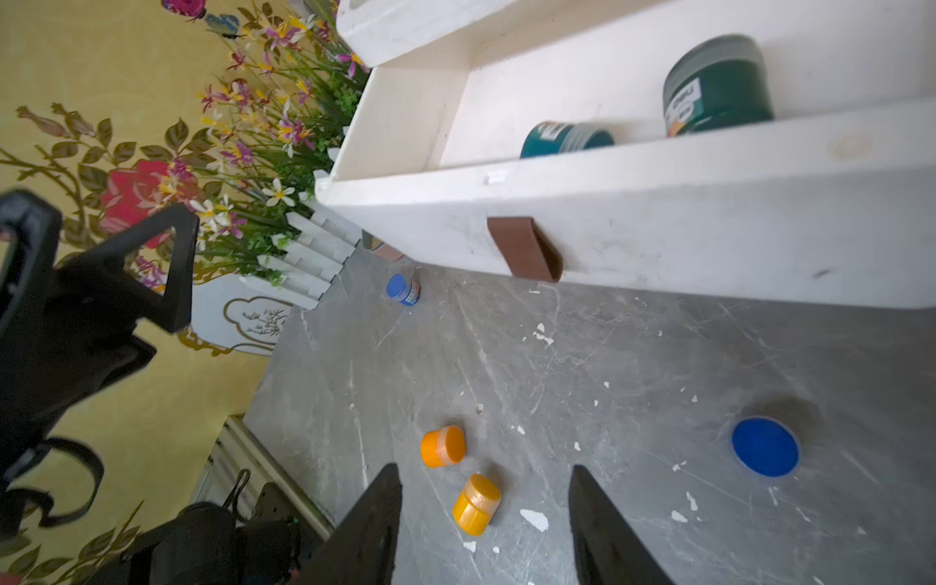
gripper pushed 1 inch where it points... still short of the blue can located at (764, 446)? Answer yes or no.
Yes
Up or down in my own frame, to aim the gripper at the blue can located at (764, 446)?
Down
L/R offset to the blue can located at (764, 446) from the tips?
6.8 inches to the right
